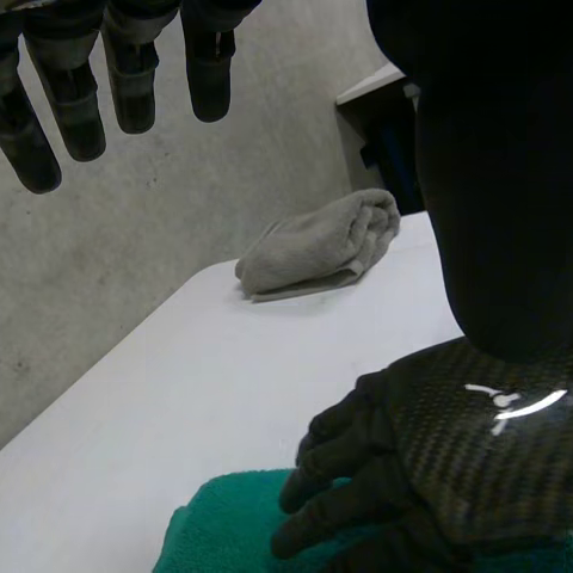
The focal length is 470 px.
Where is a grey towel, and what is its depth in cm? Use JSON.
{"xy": [318, 245], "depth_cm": 58.6}
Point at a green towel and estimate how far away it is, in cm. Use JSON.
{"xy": [222, 525], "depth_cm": 27.7}
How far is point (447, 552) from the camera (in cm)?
16.1
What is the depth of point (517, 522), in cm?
14.7
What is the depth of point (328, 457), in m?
0.217
